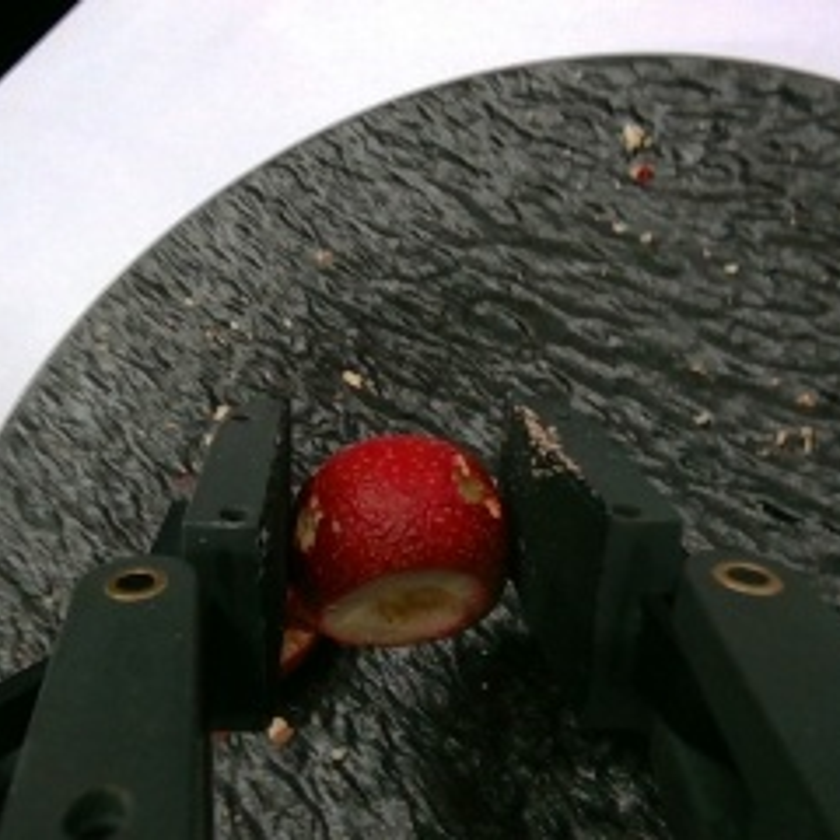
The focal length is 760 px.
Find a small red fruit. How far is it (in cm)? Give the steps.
Position in the image: (400, 533)
Edges: (295, 540), (505, 540)
Span in the image = 505 - 295 = 210 px
Actual span ≈ 2.5 cm
Depth = focal length × actual span / span in the image = 760 × 2.5 / 210 = 9.0 cm
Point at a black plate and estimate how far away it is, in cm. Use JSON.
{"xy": [740, 264], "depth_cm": 12.8}
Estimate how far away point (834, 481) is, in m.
0.102
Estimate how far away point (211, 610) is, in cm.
7.3
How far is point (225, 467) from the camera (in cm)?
8.5
